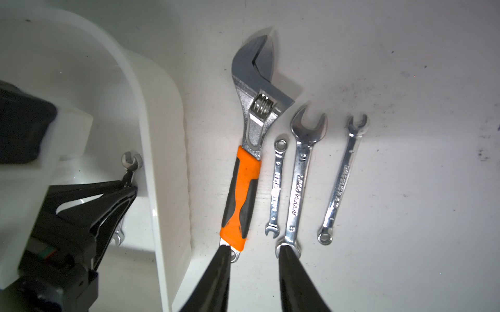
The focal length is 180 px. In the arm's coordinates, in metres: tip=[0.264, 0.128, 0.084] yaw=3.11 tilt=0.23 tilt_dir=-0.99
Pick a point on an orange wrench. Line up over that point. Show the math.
Orange wrench: at (243, 189)
Going straight down, the gripper lands at: (262, 188)
Gap right in the image ≈ -0.015 m
Gap up in the image ≈ 0.006 m
Image right, in the arm's axes = (cos(yaw), sin(yaw)) = (cos(3.11), sin(3.11)) = (-1.000, 0.032)
Image up, in the arm's axes = (-sin(yaw), cos(yaw)) = (-0.032, -1.000)
Move = gap right · image right + gap up · image up = -0.015 · (-1.000, 0.032) + 0.006 · (-0.032, -1.000) = (0.015, -0.006) m
Target = tip + move = (0.264, 0.128) + (0.015, -0.006) = (0.279, 0.122) m
Length of the move = √(0.015² + (-0.006)²) = 0.016 m
Already lined up (within 0.02 m)? 0.016 < 0.02, so yes
